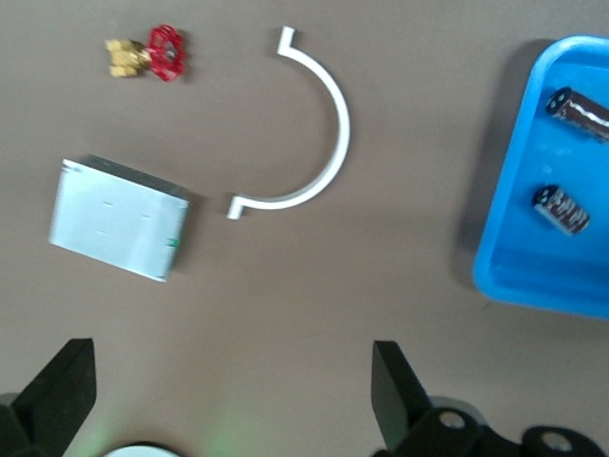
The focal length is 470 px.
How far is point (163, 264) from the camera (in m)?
0.50
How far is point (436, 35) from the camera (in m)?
0.45
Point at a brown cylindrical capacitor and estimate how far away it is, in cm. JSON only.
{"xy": [568, 106], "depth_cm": 42.5}
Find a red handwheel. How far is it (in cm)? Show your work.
Location: (165, 43)
Edge pixels: (160, 25), (173, 80)
Span in pixels = sqrt((173 - 160)^2 + (80 - 25)^2) = 57 px
Real span ≈ 5.0 cm
Depth = focal length * real span / span in pixels = 470 * 5.0 / 57 = 41.2 cm
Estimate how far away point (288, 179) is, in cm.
49.7
